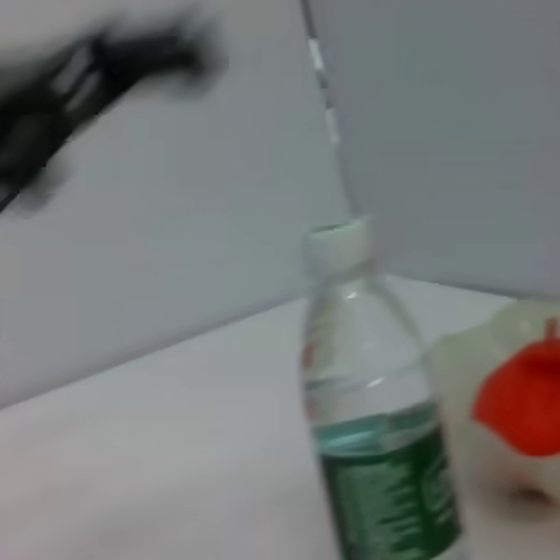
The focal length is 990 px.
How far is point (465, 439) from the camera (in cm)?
51.0
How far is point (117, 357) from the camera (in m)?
0.945
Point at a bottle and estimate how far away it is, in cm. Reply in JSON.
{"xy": [372, 408], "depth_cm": 42.3}
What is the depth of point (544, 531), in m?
0.489
